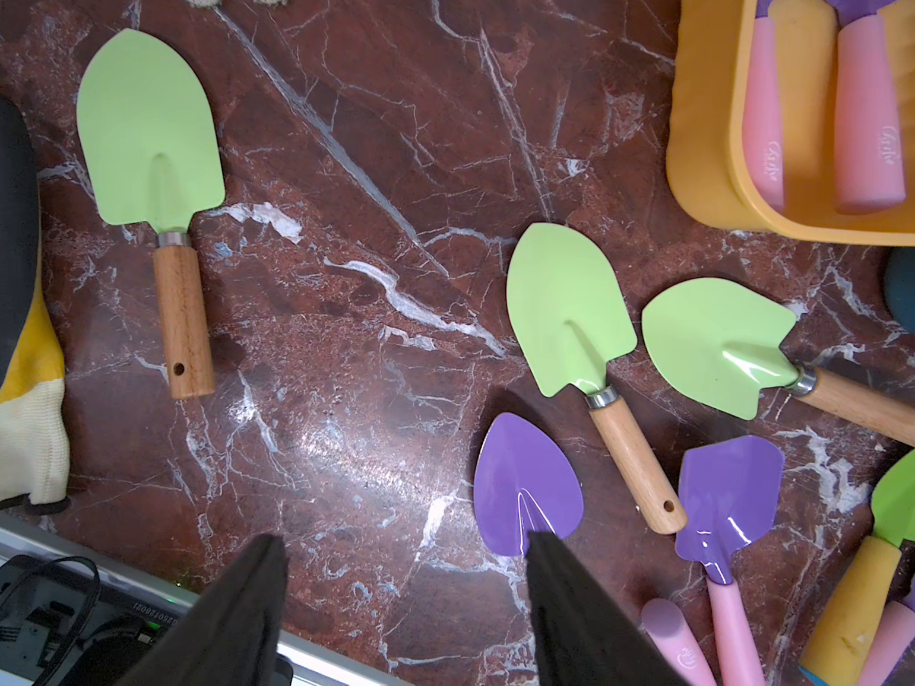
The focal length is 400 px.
1. Which vertical direction in the image is the pointed green shovel located at <146, 130> from the purple shovel located at <526, 486>? Answer up or down.
up
2. Direction check: does moving the pointed green shovel located at <146, 130> to the purple shovel located at <526, 486> mean going left or right in the image?
right
